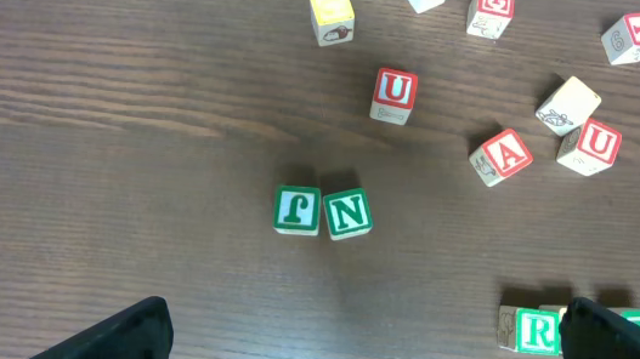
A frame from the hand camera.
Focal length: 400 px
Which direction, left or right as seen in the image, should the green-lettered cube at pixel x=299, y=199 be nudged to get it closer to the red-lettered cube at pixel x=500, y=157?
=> Right.
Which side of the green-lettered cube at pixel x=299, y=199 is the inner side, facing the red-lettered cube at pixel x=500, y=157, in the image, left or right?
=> Right.
